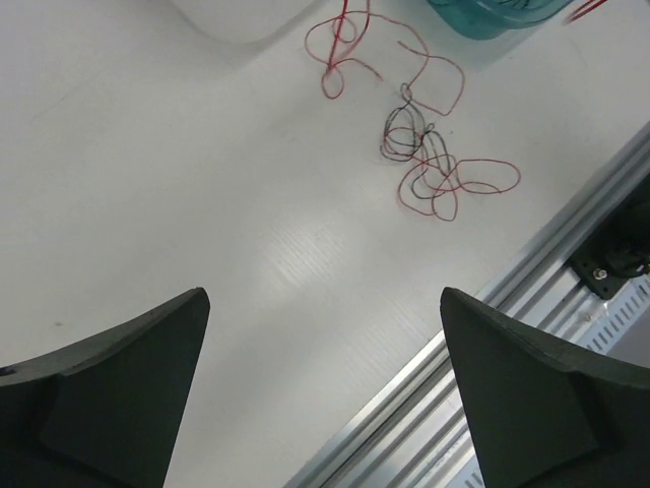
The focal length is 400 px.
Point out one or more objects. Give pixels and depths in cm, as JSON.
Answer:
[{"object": "counter", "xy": [203, 153], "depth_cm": 41.5}]

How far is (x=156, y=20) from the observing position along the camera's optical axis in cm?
41.3

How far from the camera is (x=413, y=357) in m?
0.436

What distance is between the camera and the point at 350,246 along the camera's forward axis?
0.431 meters

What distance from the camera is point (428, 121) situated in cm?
44.7

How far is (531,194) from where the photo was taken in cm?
46.2

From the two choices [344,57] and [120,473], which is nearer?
[120,473]

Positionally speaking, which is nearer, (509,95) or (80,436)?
(80,436)

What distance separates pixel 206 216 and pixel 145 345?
330 millimetres

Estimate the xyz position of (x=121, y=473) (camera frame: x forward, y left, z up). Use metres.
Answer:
(0.087, 0.043, -0.048)

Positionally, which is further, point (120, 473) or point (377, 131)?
point (377, 131)

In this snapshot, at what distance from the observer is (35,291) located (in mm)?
387

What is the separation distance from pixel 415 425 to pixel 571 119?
1.389 ft

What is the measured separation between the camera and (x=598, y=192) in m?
0.475

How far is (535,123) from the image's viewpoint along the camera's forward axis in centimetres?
46.6

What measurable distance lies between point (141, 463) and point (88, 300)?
350mm

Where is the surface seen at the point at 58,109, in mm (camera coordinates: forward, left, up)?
(398, 264, 155)

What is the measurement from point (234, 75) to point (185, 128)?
0.080 meters
